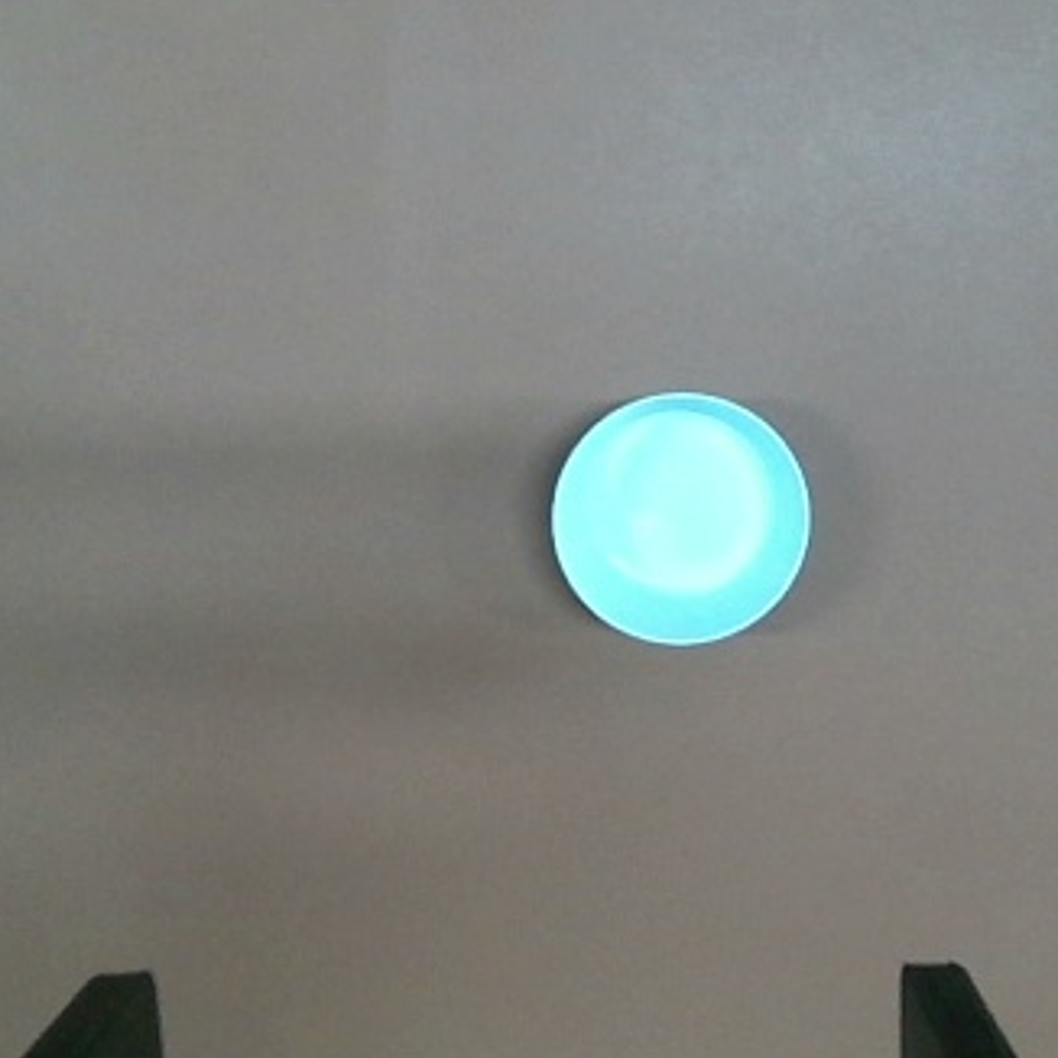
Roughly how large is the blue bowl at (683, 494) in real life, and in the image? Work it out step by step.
True size ≈ 12.3 cm
Edges: (553, 519), (809, 519)
Apparent size = 809 - 553 = 256 px
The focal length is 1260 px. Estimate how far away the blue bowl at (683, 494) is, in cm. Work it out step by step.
Depth = focal length · true size / apparent size = 1260 · 12.3 / 256 = 60.5 cm
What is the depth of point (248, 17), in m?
0.59
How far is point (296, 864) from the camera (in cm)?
67.5
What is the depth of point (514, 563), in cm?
63.8
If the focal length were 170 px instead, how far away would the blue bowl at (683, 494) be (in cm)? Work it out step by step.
Depth = focal length · true size / apparent size = 170 · 12.3 / 256 = 8.2 cm
